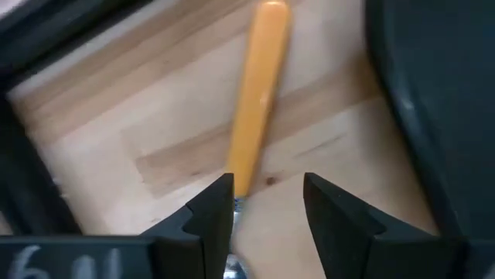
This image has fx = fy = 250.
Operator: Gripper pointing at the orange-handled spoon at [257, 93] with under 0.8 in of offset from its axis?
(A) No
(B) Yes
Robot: A
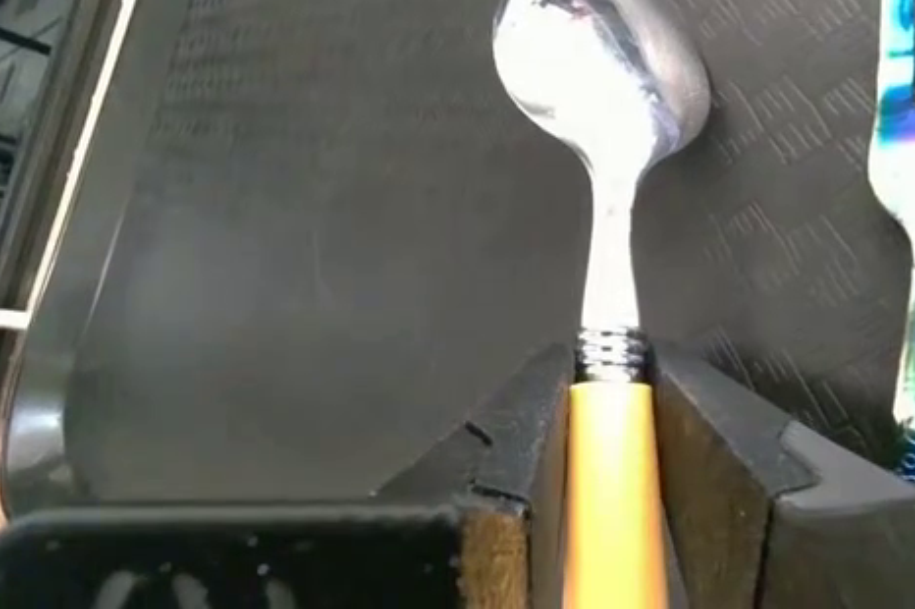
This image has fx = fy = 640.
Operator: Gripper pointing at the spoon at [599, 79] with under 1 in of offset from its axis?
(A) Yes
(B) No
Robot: B
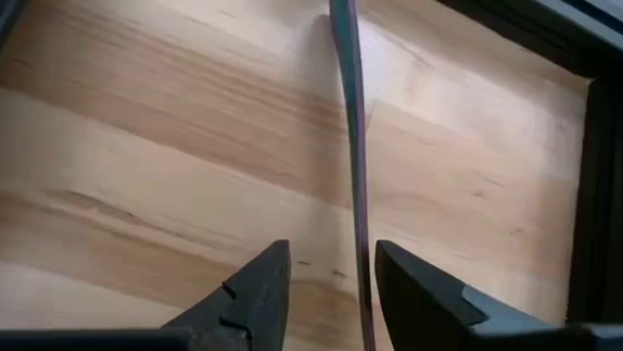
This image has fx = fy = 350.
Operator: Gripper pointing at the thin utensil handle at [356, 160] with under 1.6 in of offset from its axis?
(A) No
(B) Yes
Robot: B
